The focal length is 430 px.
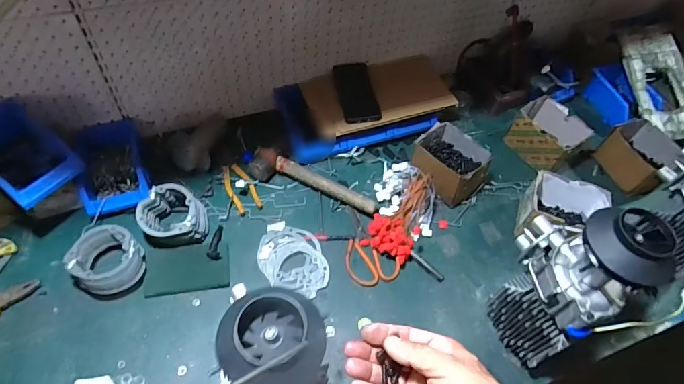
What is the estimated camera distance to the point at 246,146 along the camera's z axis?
0.941 meters

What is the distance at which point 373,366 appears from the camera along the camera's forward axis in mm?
411

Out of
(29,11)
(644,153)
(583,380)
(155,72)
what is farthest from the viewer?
(583,380)

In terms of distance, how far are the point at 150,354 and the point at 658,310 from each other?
0.916 meters

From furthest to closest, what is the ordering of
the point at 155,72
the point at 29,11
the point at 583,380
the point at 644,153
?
the point at 583,380 > the point at 644,153 > the point at 155,72 > the point at 29,11

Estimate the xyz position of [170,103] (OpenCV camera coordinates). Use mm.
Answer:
(-354, -184, 886)

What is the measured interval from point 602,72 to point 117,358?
4.031 feet

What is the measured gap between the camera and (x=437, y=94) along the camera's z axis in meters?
0.975

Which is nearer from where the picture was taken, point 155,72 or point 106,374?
point 106,374

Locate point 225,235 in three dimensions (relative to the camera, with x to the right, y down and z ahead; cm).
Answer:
(-22.3, 8.4, 82.2)

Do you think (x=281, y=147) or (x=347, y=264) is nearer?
(x=347, y=264)

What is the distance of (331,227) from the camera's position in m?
0.847

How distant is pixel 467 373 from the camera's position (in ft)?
1.188

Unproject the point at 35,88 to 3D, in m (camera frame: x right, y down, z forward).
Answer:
(-0.540, -0.182, 0.756)

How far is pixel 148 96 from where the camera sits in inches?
33.74

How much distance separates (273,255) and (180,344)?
21.5cm

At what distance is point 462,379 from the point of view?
35.8cm

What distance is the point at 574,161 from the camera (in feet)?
3.323

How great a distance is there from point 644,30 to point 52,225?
1.393 m

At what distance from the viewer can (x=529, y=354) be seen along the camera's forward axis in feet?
2.222

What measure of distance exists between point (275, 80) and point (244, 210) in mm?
295

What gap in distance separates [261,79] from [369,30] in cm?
25.4

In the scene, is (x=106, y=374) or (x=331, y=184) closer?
(x=106, y=374)
